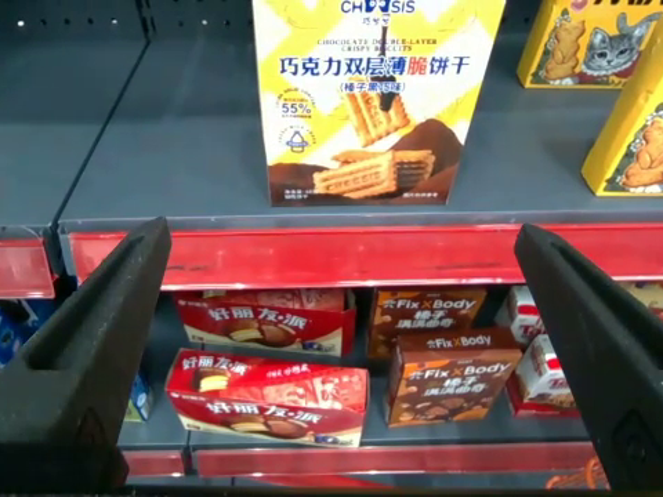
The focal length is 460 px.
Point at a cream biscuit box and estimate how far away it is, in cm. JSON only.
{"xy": [366, 90], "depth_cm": 23.3}
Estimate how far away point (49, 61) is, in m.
0.438
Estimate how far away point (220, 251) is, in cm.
28.3
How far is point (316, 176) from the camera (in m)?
0.270
